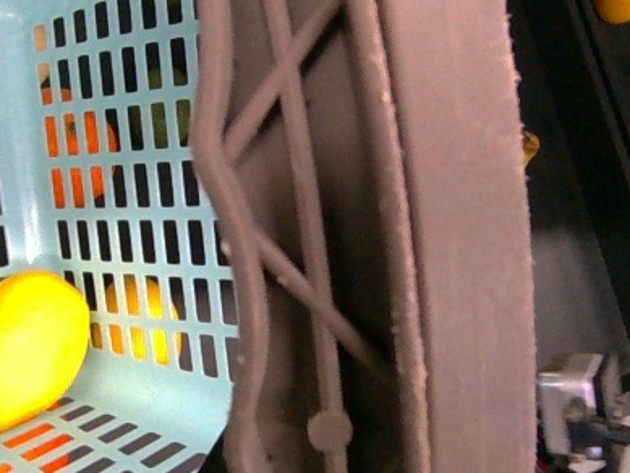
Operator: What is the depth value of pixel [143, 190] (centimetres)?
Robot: ~30.8cm
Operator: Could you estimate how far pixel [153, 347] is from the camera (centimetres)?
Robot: ~31.1cm
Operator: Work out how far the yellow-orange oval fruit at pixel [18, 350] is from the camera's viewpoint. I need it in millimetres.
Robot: ~291mm
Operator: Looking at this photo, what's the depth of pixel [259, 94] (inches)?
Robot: ~2.8in
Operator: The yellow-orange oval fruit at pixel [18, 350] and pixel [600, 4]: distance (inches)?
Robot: ~43.2in
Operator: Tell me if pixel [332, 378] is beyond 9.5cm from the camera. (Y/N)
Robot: N
